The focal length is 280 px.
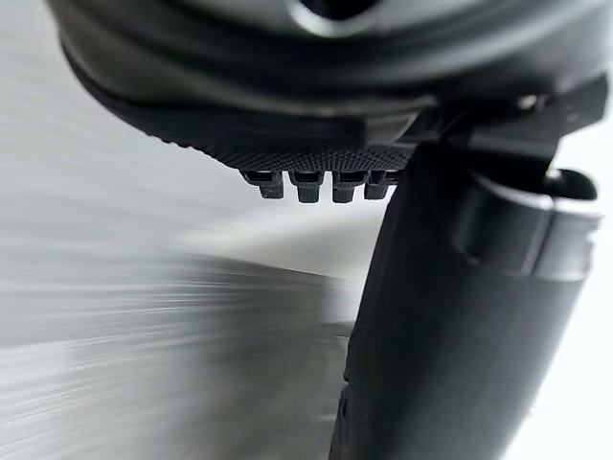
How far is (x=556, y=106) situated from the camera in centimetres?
5.1

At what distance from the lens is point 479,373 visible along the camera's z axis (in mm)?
61

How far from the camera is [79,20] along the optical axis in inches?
1.59

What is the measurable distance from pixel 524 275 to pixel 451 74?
39mm

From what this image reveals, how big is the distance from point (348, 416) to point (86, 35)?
107 mm

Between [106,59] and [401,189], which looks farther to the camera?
[401,189]

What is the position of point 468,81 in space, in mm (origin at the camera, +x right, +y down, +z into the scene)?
(25, -27, 47)

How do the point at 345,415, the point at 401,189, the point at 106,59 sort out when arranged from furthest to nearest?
the point at 345,415 → the point at 401,189 → the point at 106,59

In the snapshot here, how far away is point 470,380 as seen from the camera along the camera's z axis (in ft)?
0.203

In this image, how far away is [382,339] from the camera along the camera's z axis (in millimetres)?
74

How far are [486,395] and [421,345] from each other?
1.7cm

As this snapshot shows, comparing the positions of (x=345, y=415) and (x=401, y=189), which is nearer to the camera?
(x=401, y=189)

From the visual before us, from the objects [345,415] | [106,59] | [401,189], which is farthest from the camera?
[345,415]

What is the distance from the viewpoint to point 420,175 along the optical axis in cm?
6.2

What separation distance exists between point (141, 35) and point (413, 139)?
0.048m

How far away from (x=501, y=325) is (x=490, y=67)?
47 mm

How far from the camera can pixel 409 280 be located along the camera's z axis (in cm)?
6.7

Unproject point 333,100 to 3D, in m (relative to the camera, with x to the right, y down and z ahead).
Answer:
(0.002, -0.024, 0.048)

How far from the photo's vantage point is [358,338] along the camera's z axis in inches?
3.28

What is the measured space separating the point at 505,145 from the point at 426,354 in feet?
0.151

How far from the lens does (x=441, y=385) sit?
0.210 ft

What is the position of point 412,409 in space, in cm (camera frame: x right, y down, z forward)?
(2.2, 3.9, 6.8)
